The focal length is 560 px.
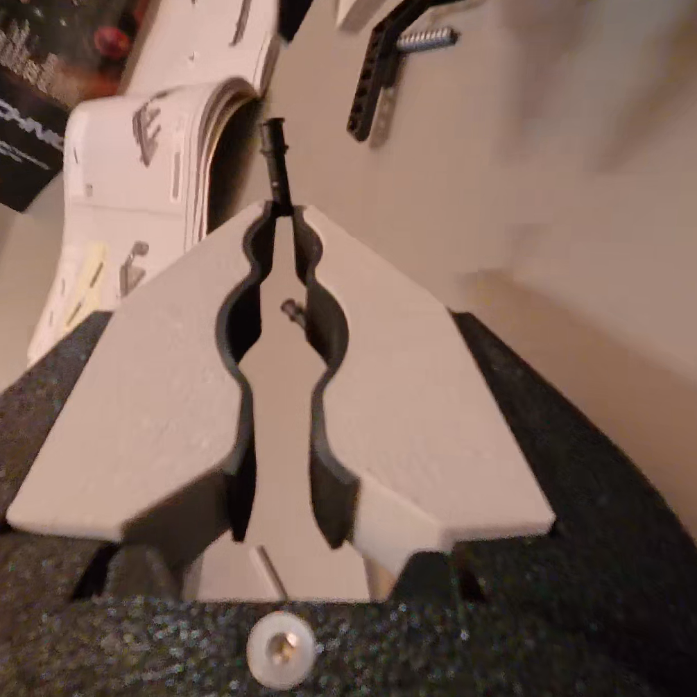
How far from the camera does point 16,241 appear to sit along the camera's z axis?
37.4cm

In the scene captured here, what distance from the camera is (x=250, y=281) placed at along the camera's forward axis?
3.99 inches

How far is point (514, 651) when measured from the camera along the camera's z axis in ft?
0.19

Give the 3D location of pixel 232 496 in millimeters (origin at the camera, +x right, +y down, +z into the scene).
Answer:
(-16, 18, 74)

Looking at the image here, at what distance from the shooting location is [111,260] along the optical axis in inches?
11.79

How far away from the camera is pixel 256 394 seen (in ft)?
0.77

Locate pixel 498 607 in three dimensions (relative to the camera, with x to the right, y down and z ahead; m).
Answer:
(0.014, 0.025, 0.063)

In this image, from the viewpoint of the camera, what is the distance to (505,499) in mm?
73

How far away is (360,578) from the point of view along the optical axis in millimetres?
196

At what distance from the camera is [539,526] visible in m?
0.07

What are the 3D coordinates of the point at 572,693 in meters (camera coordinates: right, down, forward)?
(0.018, 0.028, 0.055)

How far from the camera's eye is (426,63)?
231mm
